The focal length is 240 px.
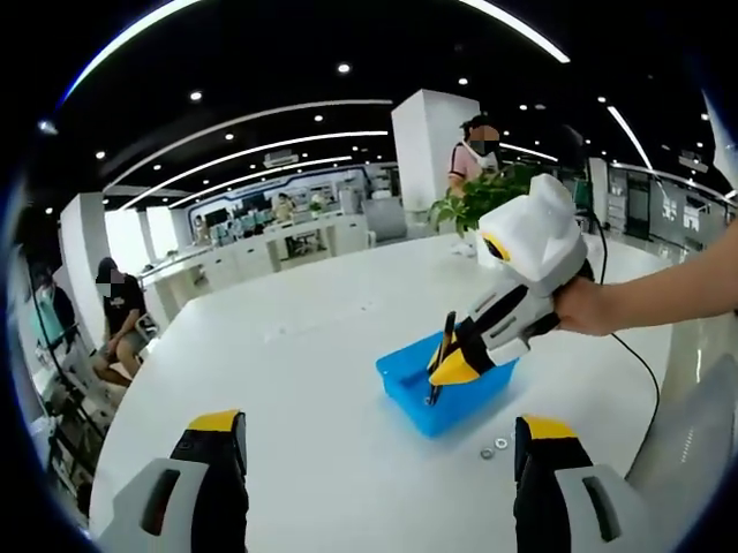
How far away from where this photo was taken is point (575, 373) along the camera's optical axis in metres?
0.28

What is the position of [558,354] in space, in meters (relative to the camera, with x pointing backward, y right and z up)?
(-0.334, 0.305, -0.096)

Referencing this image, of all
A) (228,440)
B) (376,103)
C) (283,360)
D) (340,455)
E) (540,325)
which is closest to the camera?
(228,440)

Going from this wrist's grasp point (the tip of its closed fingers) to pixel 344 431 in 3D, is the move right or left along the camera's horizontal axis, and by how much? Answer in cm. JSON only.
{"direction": "left", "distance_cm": 5.2}

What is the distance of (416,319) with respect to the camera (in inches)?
20.03

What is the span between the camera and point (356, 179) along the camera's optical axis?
524.7 cm

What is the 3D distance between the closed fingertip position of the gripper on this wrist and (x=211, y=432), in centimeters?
8.6

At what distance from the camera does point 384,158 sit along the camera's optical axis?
5.21 metres

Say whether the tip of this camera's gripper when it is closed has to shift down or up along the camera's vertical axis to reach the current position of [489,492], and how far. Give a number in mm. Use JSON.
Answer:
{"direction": "down", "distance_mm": 140}

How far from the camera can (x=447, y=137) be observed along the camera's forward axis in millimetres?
2528

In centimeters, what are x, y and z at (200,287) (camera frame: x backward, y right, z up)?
(-272.1, -256.0, 16.1)

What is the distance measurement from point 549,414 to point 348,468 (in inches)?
10.30

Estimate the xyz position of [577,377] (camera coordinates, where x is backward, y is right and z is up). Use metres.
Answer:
(-0.276, 0.305, -0.123)

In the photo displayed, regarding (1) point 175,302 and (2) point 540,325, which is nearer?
(2) point 540,325

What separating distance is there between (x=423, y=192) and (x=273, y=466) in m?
3.22

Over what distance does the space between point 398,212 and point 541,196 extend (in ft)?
8.19

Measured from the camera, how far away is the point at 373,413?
11.87 inches

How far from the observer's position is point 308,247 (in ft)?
14.68

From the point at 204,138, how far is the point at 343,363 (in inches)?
169.47

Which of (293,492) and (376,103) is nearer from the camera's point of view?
(293,492)

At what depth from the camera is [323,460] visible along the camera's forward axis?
0.779 ft

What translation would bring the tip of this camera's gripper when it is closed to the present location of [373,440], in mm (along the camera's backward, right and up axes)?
(-145, -15, -114)

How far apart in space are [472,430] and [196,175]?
6059mm

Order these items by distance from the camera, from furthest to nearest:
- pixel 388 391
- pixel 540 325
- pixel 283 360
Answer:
pixel 283 360, pixel 388 391, pixel 540 325

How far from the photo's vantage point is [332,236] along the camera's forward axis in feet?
8.98

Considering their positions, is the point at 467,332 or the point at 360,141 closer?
the point at 467,332

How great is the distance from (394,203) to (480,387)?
8.045 ft
